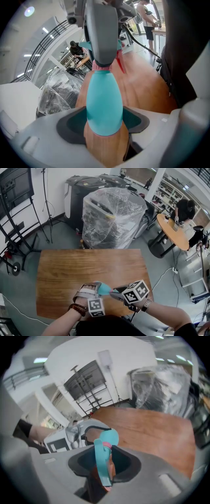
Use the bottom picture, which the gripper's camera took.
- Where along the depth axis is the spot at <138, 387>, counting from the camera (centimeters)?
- It's 43.9 cm away.
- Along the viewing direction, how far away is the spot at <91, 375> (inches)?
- It's 39.8 in away.
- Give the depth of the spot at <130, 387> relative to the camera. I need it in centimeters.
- 110.9 cm.
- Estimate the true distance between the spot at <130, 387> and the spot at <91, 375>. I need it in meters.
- I get 1.083 m.
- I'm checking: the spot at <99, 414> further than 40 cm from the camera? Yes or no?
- yes
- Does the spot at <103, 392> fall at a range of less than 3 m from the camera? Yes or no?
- yes
